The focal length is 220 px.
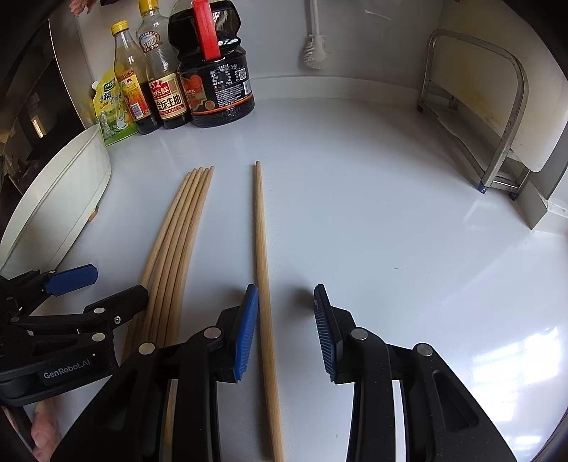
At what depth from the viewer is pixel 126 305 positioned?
0.346 ft

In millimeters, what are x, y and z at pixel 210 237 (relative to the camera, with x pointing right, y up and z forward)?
(-57, 3, 161)

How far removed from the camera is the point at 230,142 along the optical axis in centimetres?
24.0

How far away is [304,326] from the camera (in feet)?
0.39

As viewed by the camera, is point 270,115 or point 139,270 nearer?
point 139,270

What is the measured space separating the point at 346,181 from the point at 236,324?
0.15 meters

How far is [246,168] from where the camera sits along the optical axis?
0.671ft

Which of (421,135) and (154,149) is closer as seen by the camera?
(421,135)

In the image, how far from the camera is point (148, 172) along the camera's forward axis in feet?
0.75

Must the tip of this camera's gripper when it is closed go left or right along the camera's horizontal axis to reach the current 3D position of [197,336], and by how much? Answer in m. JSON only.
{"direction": "left", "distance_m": 0.035}

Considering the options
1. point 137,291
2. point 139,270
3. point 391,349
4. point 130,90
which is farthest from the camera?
point 130,90

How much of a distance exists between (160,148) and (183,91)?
0.336 ft

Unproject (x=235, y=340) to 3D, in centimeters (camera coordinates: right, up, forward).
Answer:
(-1.9, -3.7, 7.5)

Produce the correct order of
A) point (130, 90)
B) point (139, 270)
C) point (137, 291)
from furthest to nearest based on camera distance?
point (130, 90) → point (139, 270) → point (137, 291)

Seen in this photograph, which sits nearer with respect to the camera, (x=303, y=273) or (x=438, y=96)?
(x=303, y=273)

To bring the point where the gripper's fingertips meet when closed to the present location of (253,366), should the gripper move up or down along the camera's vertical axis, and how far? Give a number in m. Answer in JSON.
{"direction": "down", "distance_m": 0.033}

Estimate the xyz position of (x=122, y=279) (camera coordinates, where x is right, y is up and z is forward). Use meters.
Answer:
(-0.137, -0.031, 0.145)

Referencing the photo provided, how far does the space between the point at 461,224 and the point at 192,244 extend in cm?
22.8

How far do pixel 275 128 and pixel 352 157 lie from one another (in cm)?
11.0

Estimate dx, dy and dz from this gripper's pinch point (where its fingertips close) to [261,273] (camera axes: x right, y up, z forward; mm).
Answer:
(-16, 16, 9)

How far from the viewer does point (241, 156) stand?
218mm

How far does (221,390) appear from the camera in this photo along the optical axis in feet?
0.33

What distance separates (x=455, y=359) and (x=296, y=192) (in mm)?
176

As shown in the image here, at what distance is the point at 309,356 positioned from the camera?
10.8cm

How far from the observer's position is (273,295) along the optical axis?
0.430ft

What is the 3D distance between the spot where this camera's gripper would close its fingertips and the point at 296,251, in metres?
0.04

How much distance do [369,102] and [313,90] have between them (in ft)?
0.32
